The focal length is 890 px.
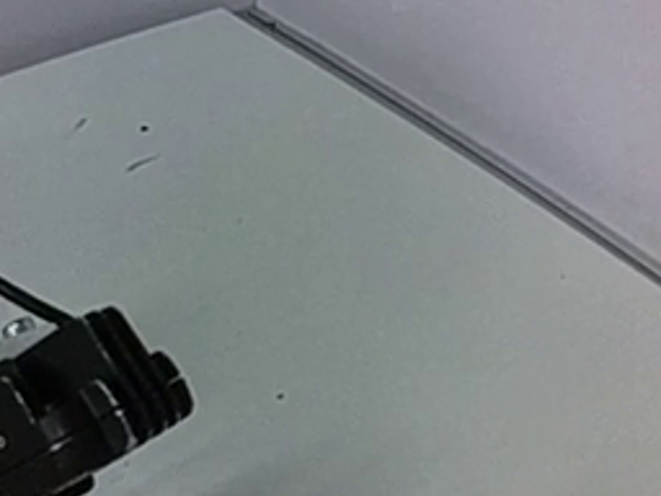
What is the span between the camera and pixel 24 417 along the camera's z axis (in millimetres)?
137

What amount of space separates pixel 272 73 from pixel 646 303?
329 millimetres

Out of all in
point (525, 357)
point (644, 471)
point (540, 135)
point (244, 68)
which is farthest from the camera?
point (244, 68)

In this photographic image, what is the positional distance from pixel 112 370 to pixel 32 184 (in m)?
0.417

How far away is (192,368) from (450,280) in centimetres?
16.2

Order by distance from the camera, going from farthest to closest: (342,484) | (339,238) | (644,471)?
(339,238) → (644,471) → (342,484)

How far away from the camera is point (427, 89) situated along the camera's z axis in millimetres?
683

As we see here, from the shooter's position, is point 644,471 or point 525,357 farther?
point 525,357

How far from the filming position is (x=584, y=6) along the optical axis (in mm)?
554

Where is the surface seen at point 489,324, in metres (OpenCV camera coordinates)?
(0.088, 0.042, 0.489)

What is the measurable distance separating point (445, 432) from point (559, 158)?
0.266 meters

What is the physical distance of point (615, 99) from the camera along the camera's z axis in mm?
563

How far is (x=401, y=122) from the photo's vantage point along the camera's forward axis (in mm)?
632

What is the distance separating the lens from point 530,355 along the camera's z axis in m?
0.473

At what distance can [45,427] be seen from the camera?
5.41 inches

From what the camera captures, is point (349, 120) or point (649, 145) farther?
point (349, 120)

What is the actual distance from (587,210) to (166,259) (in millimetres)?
299

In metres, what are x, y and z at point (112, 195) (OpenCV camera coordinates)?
(-0.133, -0.032, 0.532)

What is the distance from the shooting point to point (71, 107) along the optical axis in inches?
23.65

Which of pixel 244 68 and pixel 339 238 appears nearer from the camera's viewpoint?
pixel 339 238

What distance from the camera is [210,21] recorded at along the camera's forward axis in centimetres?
72.5

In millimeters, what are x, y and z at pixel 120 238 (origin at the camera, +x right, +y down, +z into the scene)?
(-121, -5, 502)

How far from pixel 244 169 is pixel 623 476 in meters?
0.302
